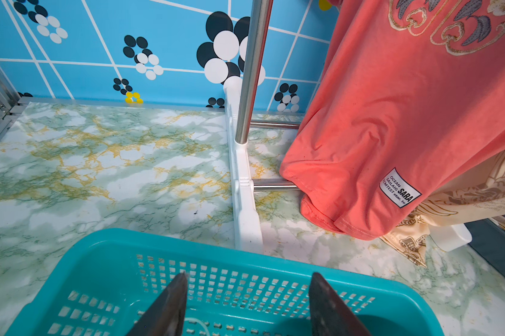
### How far would my fingertips travel in a straight line to get to the teal basket seen at (111, 275)?
18.4 centimetres from the fingertips.

